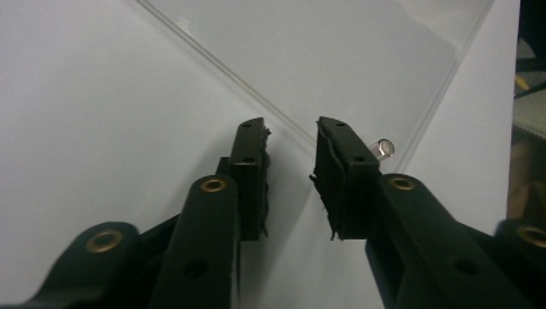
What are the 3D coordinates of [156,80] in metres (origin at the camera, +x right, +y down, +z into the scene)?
(-0.053, -0.034, 0.126)

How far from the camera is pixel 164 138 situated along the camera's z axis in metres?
0.120

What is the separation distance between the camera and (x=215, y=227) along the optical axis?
0.062 m

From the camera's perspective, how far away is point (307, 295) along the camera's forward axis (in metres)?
0.118

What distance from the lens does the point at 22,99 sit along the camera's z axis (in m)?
0.107

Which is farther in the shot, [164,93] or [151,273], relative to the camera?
[164,93]

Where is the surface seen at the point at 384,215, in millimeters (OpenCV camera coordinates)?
(28, 15, 71)

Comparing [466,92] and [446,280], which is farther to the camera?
[466,92]

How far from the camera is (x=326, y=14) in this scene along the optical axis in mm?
168

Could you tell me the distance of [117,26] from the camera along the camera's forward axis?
0.417 ft

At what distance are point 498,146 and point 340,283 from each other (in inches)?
5.77

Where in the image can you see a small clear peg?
(385, 149)

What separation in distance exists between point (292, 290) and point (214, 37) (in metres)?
0.125

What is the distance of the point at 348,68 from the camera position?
0.163m

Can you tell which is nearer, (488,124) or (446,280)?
(446,280)

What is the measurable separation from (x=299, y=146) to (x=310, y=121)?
0.017 metres

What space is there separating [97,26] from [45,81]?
33mm

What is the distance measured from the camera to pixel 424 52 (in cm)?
18.5
